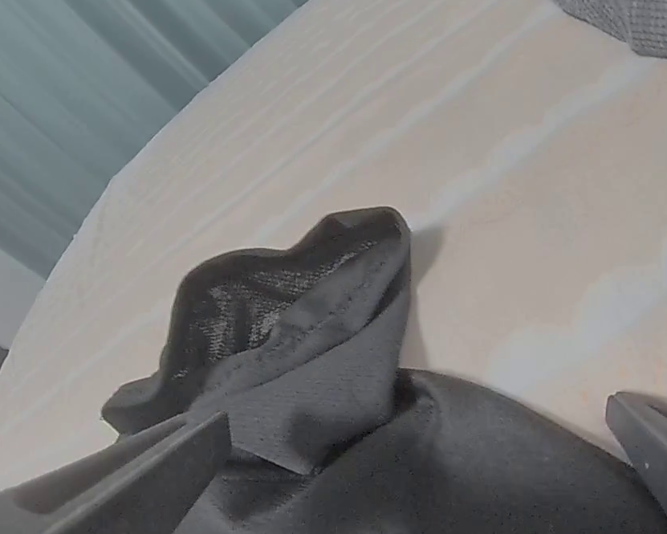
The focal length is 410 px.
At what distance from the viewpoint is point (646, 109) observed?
0.352ft

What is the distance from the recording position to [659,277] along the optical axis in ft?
0.27

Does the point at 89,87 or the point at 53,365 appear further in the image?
the point at 89,87

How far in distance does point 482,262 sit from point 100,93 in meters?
1.68

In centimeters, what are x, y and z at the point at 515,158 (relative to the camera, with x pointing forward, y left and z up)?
(14.0, -6.7, 3.9)

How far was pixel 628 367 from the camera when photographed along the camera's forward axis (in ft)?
0.26

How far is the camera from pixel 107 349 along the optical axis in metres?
0.34

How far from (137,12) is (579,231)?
4.964 feet

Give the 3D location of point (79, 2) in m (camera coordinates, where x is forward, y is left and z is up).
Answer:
(1.133, 0.894, 0.834)

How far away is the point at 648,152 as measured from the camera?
10.0 centimetres

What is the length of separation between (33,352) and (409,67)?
0.71 metres

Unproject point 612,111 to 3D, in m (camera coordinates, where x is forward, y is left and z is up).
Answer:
(0.117, -0.097, 0.053)

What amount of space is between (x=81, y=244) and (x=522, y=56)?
976 millimetres

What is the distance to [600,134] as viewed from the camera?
0.12 meters

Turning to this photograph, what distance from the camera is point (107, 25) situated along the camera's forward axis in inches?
47.02

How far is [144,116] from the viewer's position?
1.45 m

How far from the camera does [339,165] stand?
0.759 feet

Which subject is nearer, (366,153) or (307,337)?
(307,337)

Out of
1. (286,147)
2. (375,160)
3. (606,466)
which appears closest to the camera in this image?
(606,466)

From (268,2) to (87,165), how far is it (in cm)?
104.9

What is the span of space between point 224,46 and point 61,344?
3.651ft

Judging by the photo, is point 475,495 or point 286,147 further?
point 286,147

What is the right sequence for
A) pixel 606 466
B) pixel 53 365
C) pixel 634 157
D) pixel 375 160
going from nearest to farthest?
pixel 606 466
pixel 634 157
pixel 375 160
pixel 53 365
